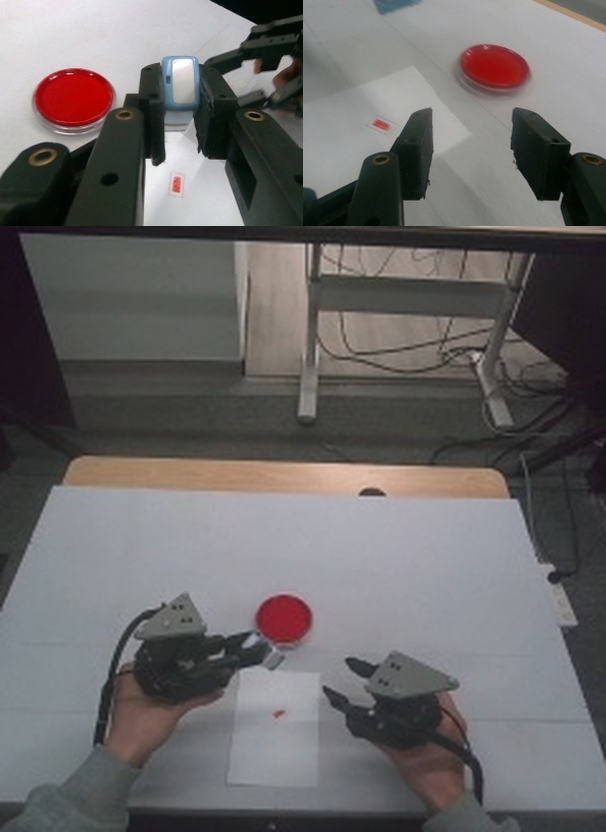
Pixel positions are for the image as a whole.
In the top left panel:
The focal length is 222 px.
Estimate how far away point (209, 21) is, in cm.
42.6
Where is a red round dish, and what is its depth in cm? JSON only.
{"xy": [73, 98], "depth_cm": 22.1}
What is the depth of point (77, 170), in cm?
7.2
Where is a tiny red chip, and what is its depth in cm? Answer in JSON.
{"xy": [176, 183], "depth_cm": 20.2}
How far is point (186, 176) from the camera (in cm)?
20.9
